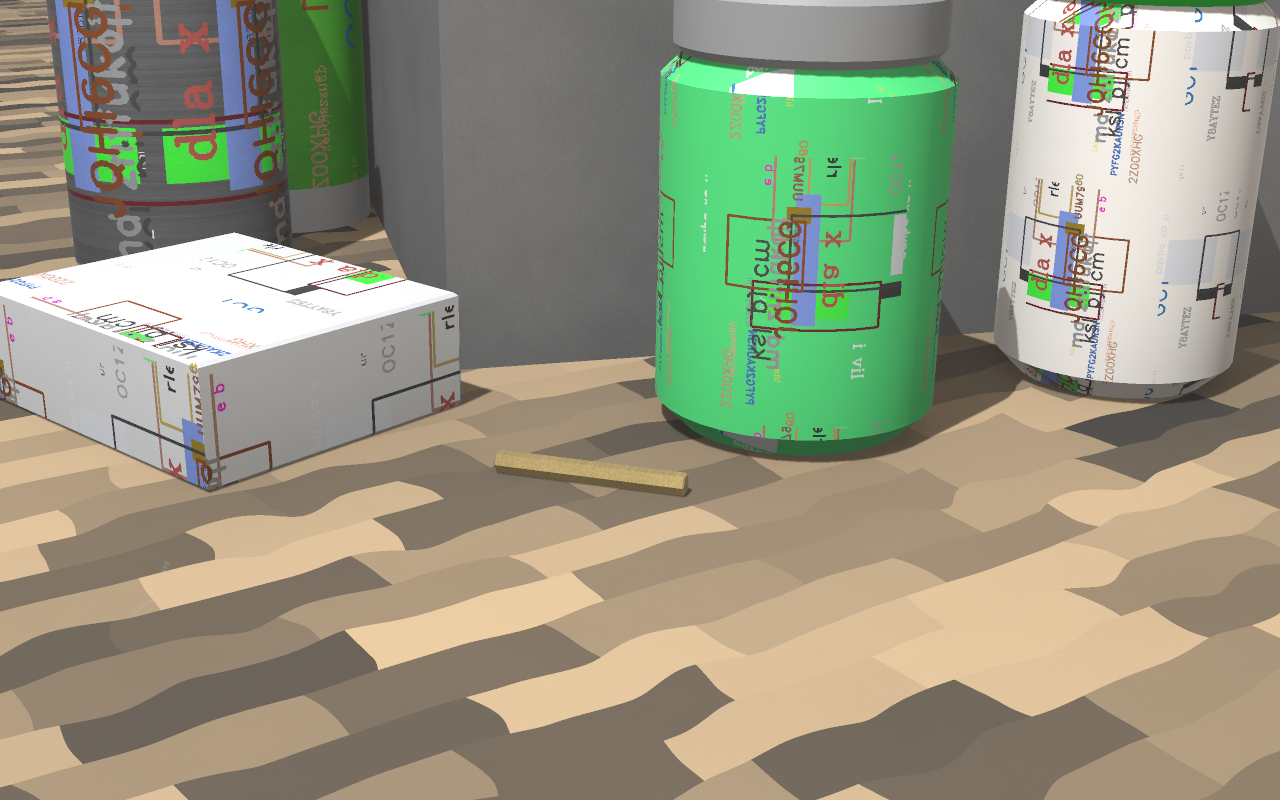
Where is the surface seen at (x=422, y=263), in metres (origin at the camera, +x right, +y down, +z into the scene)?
(-0.061, -0.039, 0.445)

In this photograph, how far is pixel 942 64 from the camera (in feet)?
1.12

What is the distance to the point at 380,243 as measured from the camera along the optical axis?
52.8 centimetres

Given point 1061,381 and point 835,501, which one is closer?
point 835,501

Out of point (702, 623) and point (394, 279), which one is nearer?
point (702, 623)

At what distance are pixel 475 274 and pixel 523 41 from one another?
0.194 feet

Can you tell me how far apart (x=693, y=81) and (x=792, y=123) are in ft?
0.08

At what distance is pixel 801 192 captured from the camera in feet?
1.07

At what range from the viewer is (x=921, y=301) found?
13.65 inches

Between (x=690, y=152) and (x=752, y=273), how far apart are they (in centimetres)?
2.9

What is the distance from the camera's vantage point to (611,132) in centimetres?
39.5

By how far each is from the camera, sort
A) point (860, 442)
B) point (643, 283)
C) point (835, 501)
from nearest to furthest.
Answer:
point (835, 501) → point (860, 442) → point (643, 283)

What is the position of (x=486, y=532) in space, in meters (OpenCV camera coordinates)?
(-0.031, 0.026, 0.313)

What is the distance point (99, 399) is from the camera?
34.9 cm

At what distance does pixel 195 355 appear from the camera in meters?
0.33

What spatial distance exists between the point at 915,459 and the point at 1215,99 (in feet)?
0.36

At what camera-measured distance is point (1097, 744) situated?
0.796ft

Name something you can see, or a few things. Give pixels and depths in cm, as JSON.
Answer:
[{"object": "jar", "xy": [803, 219], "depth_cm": 32.9}, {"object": "box", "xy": [227, 354], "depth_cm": 32.6}]
